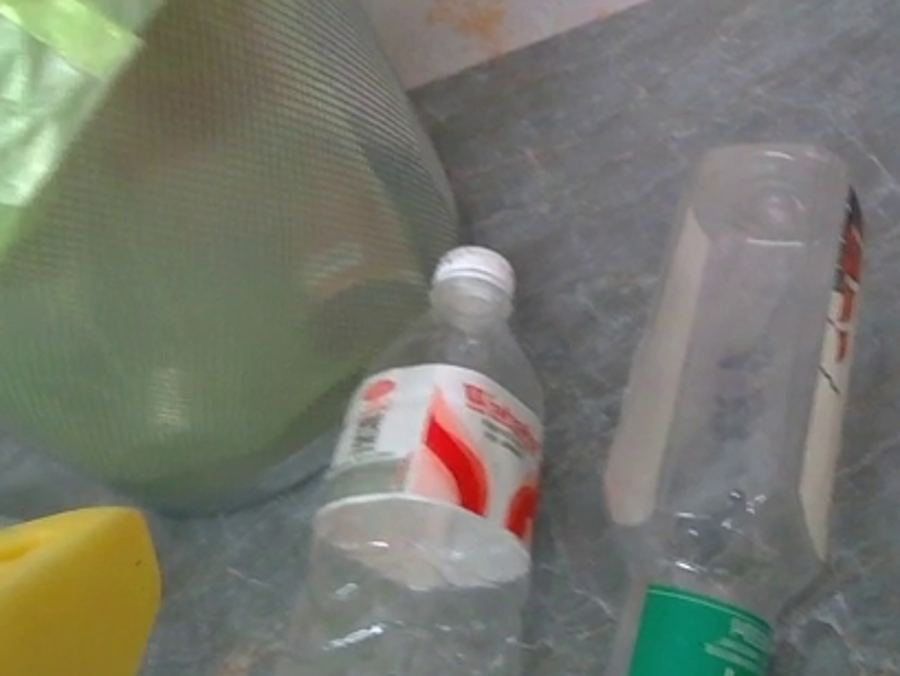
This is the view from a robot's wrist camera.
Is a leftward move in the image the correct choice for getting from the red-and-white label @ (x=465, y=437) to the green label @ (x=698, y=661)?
No.
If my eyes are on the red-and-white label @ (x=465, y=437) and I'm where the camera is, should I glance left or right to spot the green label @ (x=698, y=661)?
Right.
